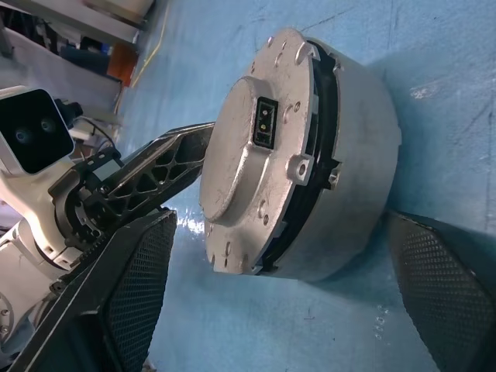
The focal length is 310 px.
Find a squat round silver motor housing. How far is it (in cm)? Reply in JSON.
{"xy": [302, 155], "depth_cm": 8.1}
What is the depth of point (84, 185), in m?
0.157
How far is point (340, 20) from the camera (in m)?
0.153
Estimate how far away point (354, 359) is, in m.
0.107
